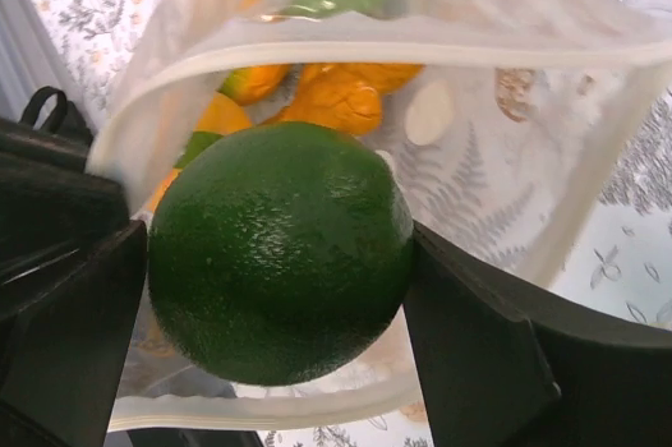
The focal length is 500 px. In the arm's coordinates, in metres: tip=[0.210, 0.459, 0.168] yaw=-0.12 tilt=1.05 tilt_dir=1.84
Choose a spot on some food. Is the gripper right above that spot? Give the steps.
Food: pixel (279, 275)
Where the gripper would land: (270, 229)
Error right in the image ≈ 0.026 m
Error up in the image ≈ -0.006 m
Image right, in the arm's axes = (cos(yaw), sin(yaw)) = (cos(-0.12), sin(-0.12)) = (0.993, -0.120)
Image up, in the arm's axes = (-sin(yaw), cos(yaw)) = (0.120, 0.993)
Move = error right · image right + error up · image up = 0.026 · (0.993, -0.120) + (-0.006) · (0.120, 0.993) = (0.025, -0.009) m
Target = tip + move = (0.210, 0.459) + (0.025, -0.009) = (0.235, 0.450) m
Distance to move = √(0.025² + (-0.009)²) = 0.027 m
Lined up (within 0.02 m)? 0.027 ≥ 0.02, so no
